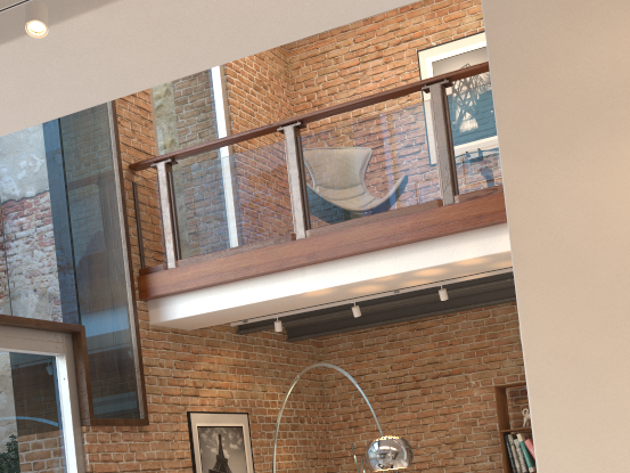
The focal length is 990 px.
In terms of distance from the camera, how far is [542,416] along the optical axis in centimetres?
255

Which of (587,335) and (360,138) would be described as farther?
(360,138)

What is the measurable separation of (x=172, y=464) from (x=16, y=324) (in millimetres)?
1853

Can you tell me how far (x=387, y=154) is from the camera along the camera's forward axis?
7.25 metres

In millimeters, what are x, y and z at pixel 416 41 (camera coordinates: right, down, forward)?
(1037, -1922, 10597)

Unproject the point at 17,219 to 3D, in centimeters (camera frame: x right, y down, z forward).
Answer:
(-219, -10, 769)

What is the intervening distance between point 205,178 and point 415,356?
10.5 ft

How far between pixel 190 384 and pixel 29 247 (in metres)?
1.70

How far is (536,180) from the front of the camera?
8.78 ft

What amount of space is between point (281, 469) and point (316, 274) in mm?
2720

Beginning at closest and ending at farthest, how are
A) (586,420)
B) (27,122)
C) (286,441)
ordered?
(586,420)
(27,122)
(286,441)

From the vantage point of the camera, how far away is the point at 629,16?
2.64 metres

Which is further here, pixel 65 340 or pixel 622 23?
pixel 65 340

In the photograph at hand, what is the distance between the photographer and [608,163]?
2590mm

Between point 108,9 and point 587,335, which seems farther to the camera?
point 108,9

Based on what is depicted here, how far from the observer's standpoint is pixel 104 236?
7.77 metres

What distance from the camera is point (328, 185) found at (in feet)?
24.4

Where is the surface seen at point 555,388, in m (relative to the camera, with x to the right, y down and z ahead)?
(0.63, 0.39, 2.55)

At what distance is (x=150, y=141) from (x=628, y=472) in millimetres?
6718

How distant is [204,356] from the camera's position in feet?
28.2

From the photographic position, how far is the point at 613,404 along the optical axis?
8.10 ft

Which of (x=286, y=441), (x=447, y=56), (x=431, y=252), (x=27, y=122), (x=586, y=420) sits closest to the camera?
(x=586, y=420)

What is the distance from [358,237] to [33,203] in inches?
95.1
